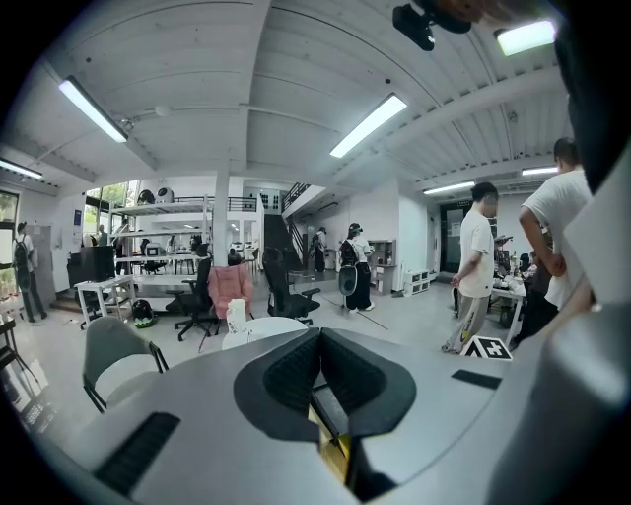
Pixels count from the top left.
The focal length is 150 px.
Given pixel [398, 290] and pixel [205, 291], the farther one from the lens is pixel [398, 290].
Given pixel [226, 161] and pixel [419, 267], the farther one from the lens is pixel [419, 267].
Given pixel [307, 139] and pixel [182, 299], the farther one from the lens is pixel [307, 139].
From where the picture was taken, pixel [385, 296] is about 10.6 ft away.
